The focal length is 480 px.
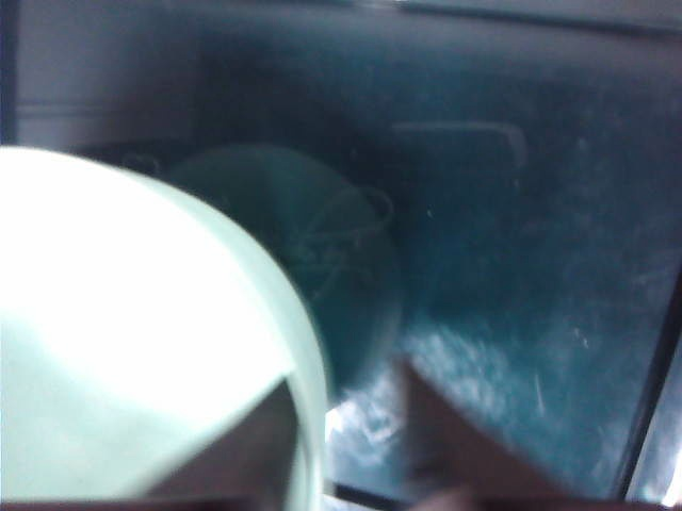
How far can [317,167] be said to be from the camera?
0.139m

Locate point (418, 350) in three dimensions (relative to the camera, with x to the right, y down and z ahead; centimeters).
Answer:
(2.0, 2.9, 14.3)

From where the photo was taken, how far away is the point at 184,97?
14.3 centimetres

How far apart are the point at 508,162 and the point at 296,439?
87 mm

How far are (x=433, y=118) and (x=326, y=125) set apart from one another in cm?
3.0

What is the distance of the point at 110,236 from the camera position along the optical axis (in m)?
0.117

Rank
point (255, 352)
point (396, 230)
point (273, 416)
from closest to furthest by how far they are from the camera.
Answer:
point (273, 416)
point (255, 352)
point (396, 230)

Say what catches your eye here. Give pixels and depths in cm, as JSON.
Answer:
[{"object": "plate", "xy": [128, 319], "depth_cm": 12.5}]

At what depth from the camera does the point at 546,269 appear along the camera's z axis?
0.131m

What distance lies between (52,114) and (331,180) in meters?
0.093

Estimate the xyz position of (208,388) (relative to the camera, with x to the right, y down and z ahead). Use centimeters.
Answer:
(-3.6, 3.4, 12.3)

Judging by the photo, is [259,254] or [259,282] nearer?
[259,282]

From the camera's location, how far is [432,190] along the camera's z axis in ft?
0.438

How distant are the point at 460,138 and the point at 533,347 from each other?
62 millimetres

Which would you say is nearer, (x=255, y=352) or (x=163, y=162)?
(x=255, y=352)

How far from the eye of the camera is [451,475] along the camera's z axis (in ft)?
0.235

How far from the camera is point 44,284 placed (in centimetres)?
12.2

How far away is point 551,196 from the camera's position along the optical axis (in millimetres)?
127
